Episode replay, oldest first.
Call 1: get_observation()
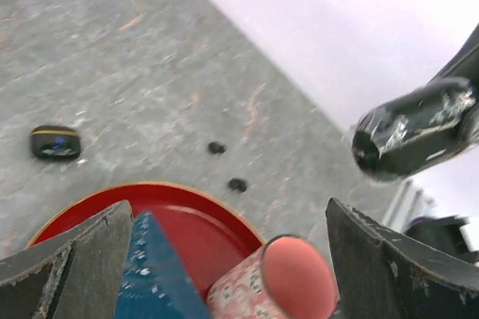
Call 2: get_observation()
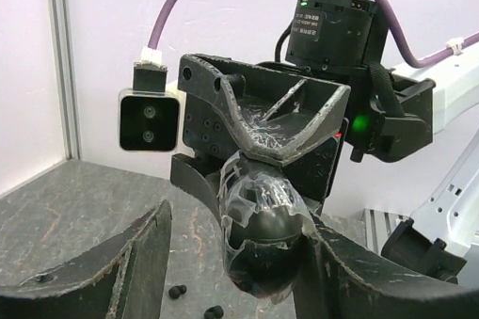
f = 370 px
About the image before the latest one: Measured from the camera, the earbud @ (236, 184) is 0.529 m away.
